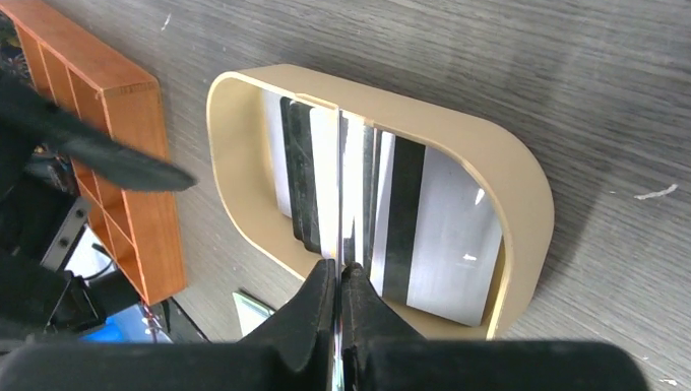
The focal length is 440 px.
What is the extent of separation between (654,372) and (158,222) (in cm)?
43.5

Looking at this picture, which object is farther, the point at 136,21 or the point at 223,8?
the point at 136,21

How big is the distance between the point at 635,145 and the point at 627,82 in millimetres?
20

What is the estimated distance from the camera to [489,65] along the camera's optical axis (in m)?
0.169

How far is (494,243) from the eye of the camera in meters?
0.171

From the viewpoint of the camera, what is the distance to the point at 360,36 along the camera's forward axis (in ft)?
0.689

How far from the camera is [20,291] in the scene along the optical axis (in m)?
0.228

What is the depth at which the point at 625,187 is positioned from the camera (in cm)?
14.7

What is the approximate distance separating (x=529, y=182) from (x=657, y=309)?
0.064 metres

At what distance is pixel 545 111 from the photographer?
159 mm

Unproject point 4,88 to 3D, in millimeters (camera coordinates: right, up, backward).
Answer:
(-169, 53, -219)

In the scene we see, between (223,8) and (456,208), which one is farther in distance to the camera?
(223,8)

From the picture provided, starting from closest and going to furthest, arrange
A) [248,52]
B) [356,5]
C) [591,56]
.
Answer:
1. [591,56]
2. [356,5]
3. [248,52]

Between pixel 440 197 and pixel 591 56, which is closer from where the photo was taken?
pixel 591 56

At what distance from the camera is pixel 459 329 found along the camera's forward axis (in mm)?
198

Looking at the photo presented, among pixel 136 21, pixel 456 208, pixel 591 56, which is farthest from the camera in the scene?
pixel 136 21

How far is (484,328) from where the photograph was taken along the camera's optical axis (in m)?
0.194

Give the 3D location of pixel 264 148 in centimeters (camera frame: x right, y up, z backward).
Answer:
(-5.2, 3.0, -28.5)

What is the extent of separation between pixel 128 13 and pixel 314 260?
0.977 feet

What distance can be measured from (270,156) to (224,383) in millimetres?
260

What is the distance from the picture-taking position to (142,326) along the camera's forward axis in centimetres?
70.7

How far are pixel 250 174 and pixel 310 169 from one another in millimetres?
73

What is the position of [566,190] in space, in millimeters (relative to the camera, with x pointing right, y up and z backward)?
(82, 2, -162)
